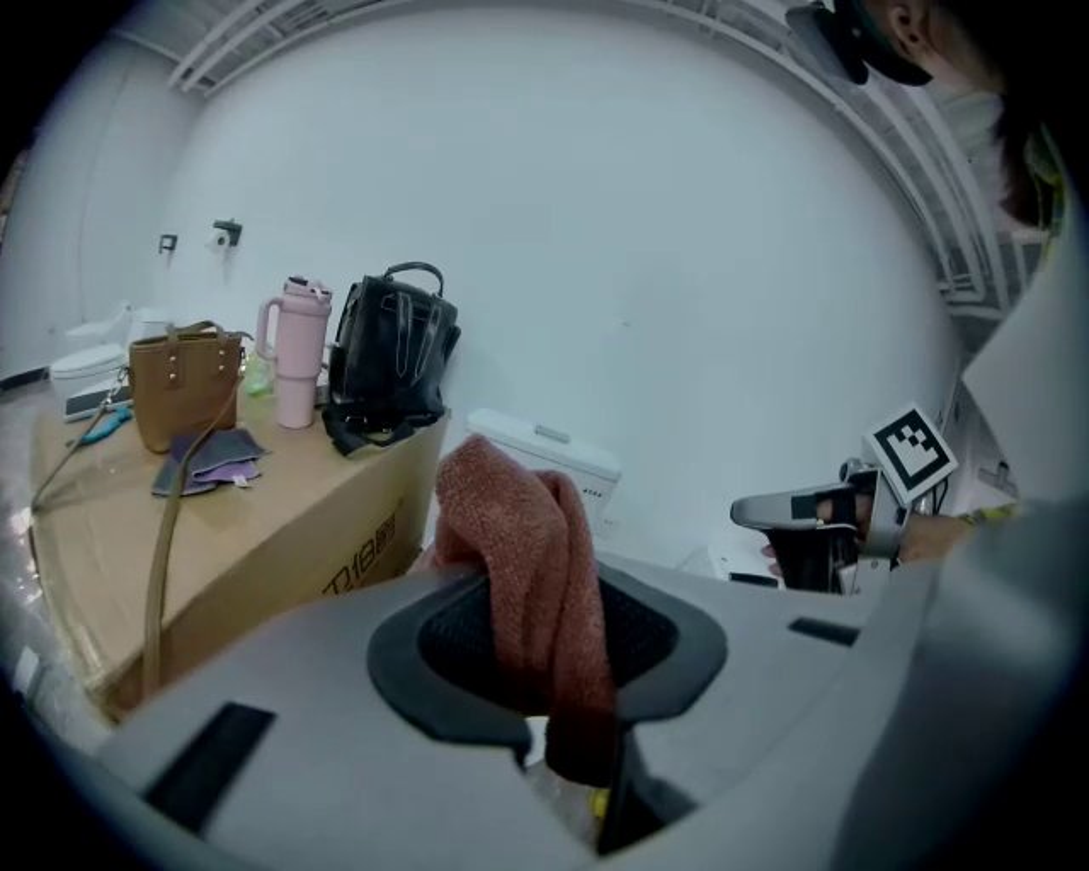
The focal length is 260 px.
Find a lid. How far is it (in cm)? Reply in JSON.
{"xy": [501, 427], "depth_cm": 52.7}
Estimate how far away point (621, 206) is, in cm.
55.8
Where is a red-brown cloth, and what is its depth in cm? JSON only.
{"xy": [513, 518], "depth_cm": 8.3}
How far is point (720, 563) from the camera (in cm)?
68.1
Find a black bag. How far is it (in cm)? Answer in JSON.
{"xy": [399, 330], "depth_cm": 43.4}
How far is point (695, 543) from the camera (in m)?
0.844
